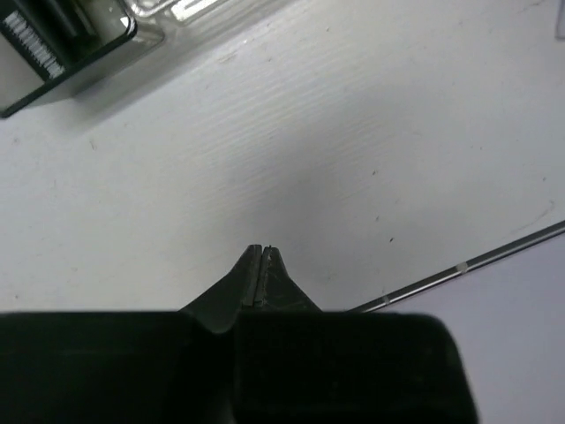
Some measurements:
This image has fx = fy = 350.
camera-to-surface at (284, 155) distance: 9.1 inches
distance camera to the surface at (336, 73): 8.4 inches
3D dist the surface at (284, 155) to the surface at (28, 162): 6.7 inches
farther one between the surface at (22, 399) and the surface at (113, 102): The surface at (113, 102)
the surface at (318, 92) depth: 8.5 inches
depth of the surface at (28, 162): 8.9 inches
lens-to-surface at (74, 158) distance: 8.9 inches
